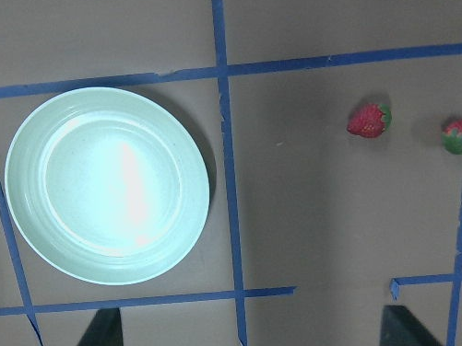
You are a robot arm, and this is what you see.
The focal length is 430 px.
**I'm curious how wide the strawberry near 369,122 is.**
Somewhere near 3.3 cm.

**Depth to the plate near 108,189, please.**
That's 43.6 cm.

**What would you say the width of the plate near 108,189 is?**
The plate near 108,189: about 19.7 cm.

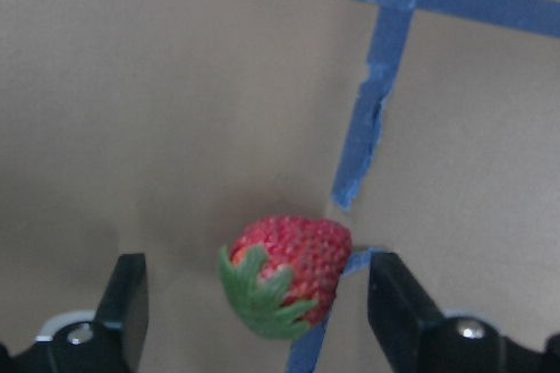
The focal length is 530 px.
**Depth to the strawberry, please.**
That's 13.5 cm.

